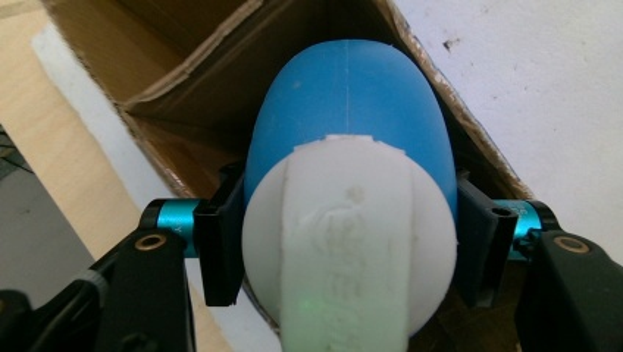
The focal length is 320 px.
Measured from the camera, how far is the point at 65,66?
0.943 feet

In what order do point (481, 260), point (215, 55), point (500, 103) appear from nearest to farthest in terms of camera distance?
point (481, 260) → point (215, 55) → point (500, 103)

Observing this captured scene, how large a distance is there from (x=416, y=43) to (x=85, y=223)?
0.33 metres

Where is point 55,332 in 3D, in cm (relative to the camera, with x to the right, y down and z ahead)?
(-4.6, 2.8, 5.7)

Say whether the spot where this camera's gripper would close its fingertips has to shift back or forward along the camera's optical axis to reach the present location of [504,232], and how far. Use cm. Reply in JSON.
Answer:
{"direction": "back", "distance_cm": 3.8}

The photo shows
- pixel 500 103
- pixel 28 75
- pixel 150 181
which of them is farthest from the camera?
pixel 28 75

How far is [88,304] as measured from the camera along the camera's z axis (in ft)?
0.21

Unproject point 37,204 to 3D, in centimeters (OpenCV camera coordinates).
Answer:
(-84.7, 9.2, 98.0)

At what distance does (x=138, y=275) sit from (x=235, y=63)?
97mm

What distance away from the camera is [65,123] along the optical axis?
0.30 meters

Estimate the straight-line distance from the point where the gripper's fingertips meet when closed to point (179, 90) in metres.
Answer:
0.07

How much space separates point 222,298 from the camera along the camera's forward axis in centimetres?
8.3

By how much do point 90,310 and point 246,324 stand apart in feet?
0.78

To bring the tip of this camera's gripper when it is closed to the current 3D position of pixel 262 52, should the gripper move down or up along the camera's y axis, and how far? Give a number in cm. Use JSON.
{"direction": "up", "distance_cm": 6.0}

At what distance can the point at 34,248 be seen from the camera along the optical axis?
3.238 ft

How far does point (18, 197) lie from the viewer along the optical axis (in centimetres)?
98.4

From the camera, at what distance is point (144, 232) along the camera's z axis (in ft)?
0.24

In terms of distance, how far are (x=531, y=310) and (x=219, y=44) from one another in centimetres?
11.9

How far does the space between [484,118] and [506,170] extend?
7.44 inches

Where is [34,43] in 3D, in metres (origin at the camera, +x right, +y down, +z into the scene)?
(-0.251, -0.121, 0.288)

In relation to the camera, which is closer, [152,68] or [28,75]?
[152,68]

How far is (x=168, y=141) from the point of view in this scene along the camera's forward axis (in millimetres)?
124

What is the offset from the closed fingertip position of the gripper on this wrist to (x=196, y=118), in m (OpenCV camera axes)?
(-0.065, -0.034, 0.039)

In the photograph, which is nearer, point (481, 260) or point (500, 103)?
point (481, 260)

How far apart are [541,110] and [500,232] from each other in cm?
23.4

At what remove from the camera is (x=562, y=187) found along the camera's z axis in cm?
25.0

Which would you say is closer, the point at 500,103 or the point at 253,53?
the point at 253,53
